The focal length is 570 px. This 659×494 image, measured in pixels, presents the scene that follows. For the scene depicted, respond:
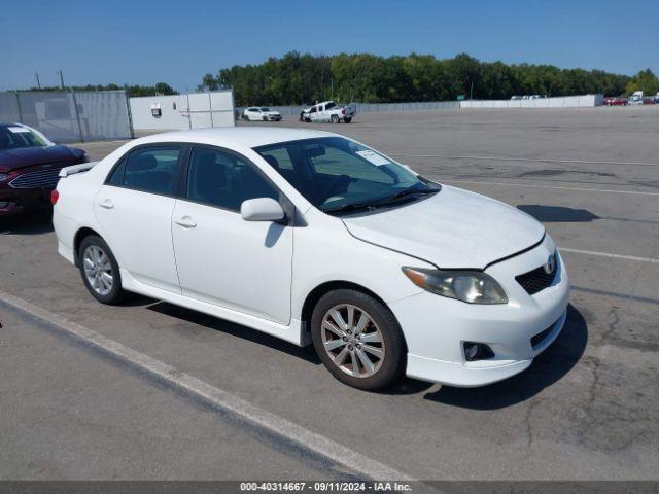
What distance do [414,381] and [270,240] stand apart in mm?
1368

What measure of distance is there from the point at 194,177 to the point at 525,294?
265 centimetres

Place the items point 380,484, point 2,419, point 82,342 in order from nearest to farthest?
1. point 380,484
2. point 2,419
3. point 82,342

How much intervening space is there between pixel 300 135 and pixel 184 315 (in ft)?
6.32

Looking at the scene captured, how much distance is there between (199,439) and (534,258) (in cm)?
234

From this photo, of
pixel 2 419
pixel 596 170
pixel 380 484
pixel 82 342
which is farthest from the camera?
pixel 596 170

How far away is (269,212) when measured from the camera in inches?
148

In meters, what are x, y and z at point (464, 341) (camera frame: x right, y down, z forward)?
(0.78, 0.54, 3.27)

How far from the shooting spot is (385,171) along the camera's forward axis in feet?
15.8

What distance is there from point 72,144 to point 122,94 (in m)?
4.02

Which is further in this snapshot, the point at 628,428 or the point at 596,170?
the point at 596,170

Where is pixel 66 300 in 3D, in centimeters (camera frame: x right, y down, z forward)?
(-260, 53, 563)

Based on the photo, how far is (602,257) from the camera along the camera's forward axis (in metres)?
6.39

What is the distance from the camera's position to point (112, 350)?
4.46 metres

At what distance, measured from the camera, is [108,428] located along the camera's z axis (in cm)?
339

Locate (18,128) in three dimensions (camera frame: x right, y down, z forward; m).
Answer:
(-5.35, -2.04, 9.77)

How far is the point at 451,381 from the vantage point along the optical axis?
3.32 meters

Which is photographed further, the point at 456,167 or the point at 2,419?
the point at 456,167

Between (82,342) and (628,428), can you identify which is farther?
(82,342)

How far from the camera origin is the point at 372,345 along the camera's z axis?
142 inches

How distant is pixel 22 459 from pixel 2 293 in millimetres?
3322

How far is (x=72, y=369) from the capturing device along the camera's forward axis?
4152 millimetres

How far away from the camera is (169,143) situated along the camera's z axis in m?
4.80
